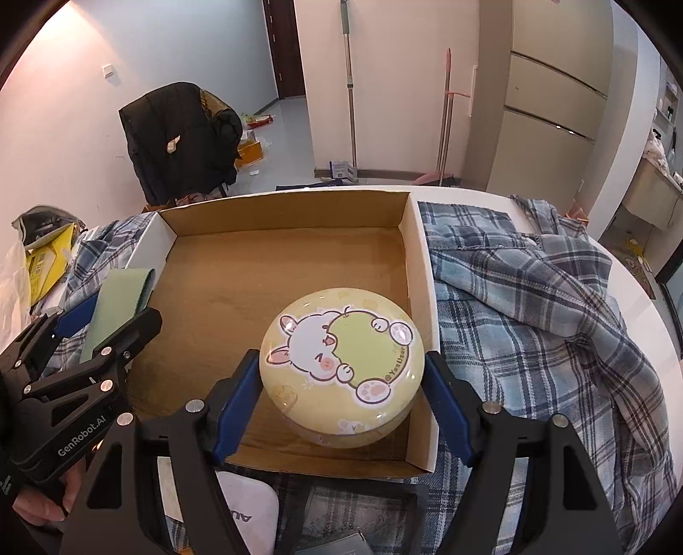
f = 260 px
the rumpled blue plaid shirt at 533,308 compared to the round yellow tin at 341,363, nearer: round yellow tin
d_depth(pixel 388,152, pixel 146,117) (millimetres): 613
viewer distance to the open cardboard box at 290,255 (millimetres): 210
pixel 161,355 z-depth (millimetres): 171
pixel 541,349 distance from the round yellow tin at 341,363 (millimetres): 171
